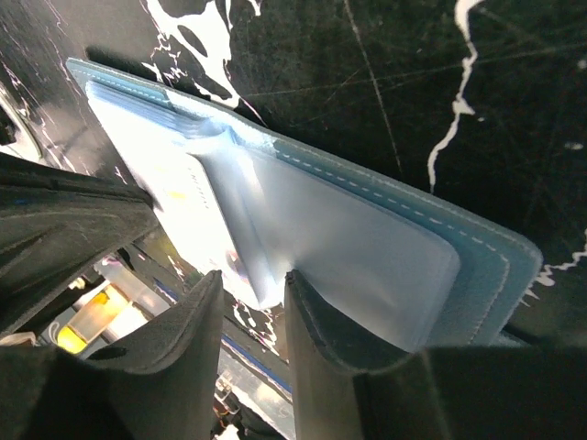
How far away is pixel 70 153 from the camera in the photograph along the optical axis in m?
0.267

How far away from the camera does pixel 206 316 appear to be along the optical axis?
0.320 ft

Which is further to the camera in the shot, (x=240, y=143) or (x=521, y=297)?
(x=240, y=143)

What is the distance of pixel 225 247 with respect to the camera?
0.474ft

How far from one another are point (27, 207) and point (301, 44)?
0.333ft

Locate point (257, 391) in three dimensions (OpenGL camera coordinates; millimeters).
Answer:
(-50, -231, -528)

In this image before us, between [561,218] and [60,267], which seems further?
[60,267]

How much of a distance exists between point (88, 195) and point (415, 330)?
119 mm

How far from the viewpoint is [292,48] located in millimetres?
79

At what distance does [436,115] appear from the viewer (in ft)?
0.231

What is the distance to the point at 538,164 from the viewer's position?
0.066m

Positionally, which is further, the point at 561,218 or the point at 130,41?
the point at 130,41

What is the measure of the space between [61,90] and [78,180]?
7.2 centimetres

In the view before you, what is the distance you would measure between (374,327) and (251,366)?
11.39 inches

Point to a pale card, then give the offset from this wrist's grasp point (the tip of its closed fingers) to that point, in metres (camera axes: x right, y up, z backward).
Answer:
(184, 183), offset (-0.020, 0.032, 0.021)

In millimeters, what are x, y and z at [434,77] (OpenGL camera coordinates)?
(22, 23, -66)

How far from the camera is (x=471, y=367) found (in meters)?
0.033

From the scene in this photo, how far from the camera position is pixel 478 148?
0.230 ft
